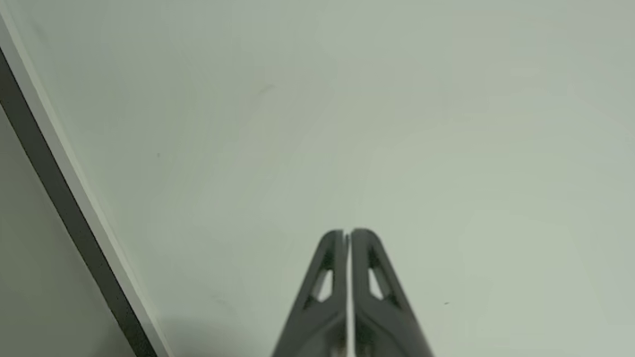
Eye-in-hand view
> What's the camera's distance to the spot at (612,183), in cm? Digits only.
61.2
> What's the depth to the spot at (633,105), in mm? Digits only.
560
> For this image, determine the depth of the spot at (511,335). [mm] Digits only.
757
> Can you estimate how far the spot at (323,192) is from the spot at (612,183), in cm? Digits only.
42.3
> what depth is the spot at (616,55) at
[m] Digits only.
0.537
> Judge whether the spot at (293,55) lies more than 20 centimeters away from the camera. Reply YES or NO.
YES
